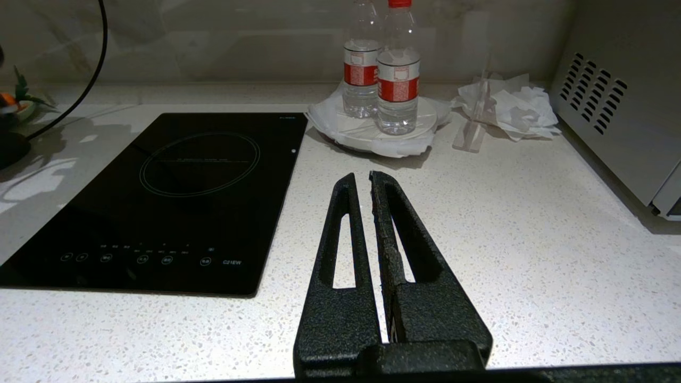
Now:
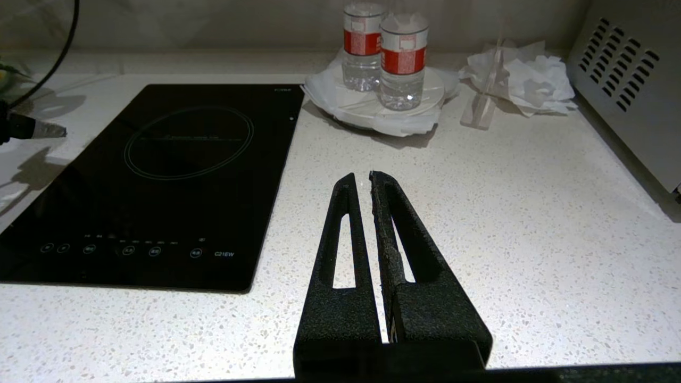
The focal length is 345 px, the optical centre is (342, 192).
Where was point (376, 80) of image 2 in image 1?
[374, 108]
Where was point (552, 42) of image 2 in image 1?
[535, 75]
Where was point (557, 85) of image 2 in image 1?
[541, 113]
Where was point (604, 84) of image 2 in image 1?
[583, 110]
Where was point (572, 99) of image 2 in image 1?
[556, 125]
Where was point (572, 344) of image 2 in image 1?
[558, 342]
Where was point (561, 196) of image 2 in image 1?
[547, 211]
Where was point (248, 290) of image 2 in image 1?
[253, 295]
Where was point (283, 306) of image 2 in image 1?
[286, 309]
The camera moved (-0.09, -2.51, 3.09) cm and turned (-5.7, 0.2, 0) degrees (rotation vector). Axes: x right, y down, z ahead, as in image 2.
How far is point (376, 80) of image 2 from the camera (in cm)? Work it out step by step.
Same point in image 1: (374, 108)
Lens distortion: small
With the camera's turn undone = (374, 108) rotated by (5.7, -0.2, 0) degrees = (374, 71)
Shift in y = 71 - 80 = -9 px, too small to triangulate
Depth by eye ≈ 55.1 cm
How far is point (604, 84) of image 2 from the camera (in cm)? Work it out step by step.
Same point in image 1: (583, 110)
Lens distortion: small
With the camera's turn undone = (583, 110) rotated by (5.7, -0.2, 0) degrees = (588, 73)
Shift in x = 588 - 604 = -16 px
Pixels from centre = 588 - 342 = 246 px
Depth = (focal length × move right - pixels from centre × move ahead) / shift = (345 × (-0.09) - 246 × 3.09) / (-16) = (-31.05 - 760.14) / (-16) = -791.19 / (-16) = 49.4 cm
